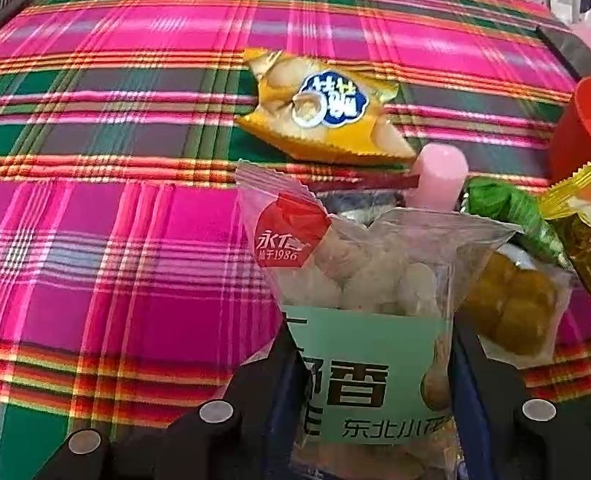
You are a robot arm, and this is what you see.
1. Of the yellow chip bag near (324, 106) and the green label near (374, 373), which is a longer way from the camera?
The yellow chip bag.
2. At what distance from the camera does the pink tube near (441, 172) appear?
Approximately 8.4 in.
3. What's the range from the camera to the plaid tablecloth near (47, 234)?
Approximately 8.7 in.
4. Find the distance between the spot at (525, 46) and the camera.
Approximately 17.6 in.
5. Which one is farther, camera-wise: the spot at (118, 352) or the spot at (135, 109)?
The spot at (135, 109).
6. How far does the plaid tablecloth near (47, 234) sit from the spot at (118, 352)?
Approximately 3.4 in.
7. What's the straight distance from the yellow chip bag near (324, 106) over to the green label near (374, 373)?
Approximately 6.8 in.
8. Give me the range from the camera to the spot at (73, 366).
Approximately 7.0 in.
